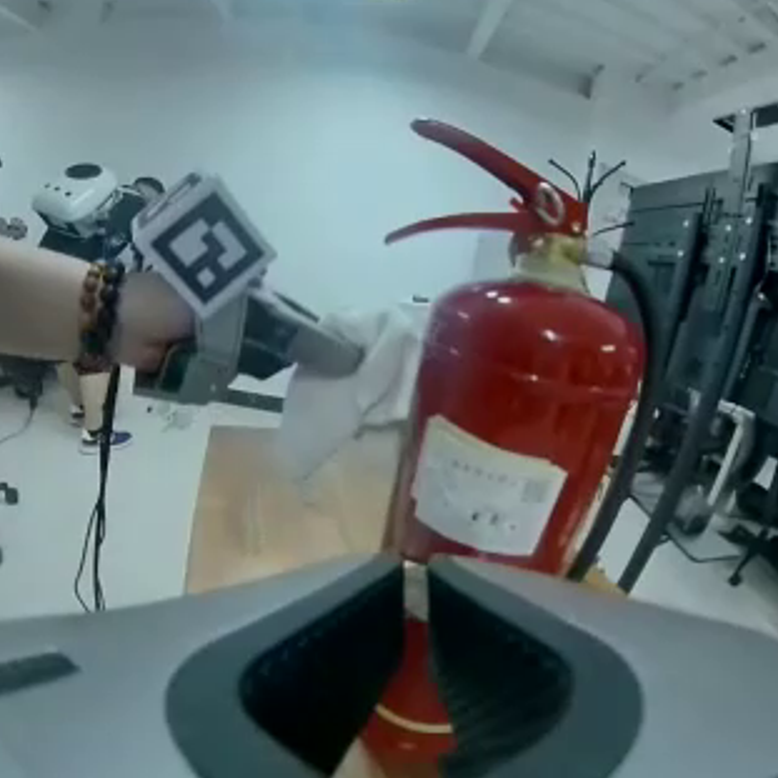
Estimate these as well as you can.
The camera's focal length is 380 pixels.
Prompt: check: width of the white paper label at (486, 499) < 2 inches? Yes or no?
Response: no

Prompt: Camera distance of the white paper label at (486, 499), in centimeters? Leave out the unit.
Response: 17.5

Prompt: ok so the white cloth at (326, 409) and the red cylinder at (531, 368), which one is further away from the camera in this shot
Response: white cloth

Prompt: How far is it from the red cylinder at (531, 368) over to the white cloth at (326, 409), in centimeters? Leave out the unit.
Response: 20.1

